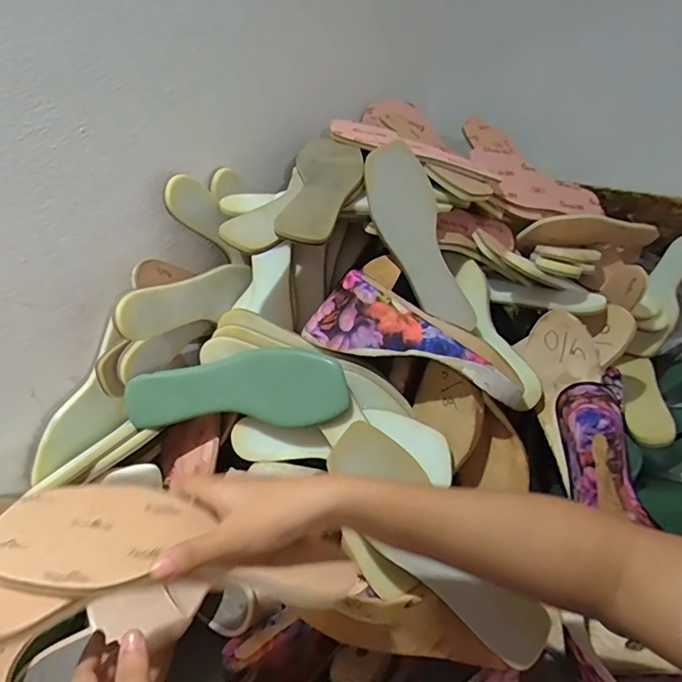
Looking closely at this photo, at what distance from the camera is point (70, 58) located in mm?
445

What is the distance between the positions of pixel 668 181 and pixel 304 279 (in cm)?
57.9

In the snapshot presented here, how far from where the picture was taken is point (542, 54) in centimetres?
71.1

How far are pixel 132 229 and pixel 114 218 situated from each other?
0.93 inches

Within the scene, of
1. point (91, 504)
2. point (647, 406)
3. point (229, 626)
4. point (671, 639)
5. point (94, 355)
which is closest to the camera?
point (671, 639)

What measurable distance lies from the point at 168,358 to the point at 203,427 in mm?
94

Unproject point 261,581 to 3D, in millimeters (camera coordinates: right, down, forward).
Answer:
(-53, 159, 329)

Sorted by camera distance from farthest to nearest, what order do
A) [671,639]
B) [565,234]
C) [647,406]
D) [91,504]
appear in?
[565,234]
[647,406]
[91,504]
[671,639]

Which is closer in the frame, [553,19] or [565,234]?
[553,19]

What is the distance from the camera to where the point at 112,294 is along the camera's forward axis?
1.792 ft

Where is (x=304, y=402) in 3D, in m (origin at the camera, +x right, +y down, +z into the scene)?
(-0.038, 0.064, 0.523)

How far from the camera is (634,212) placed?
0.865 meters

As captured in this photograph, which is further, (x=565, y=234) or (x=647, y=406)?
(x=565, y=234)

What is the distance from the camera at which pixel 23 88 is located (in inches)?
16.75

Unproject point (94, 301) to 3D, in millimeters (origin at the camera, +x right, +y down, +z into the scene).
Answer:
(-263, -42, 531)

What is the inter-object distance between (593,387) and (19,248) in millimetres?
580

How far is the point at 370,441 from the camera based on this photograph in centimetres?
49.6

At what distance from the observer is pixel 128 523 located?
13.49 inches

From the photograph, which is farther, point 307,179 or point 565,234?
point 565,234

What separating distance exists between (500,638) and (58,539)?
35.0 cm

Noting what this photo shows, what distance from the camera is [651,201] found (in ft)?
2.731

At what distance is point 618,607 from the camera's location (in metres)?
0.300

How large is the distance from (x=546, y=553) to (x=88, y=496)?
0.317m
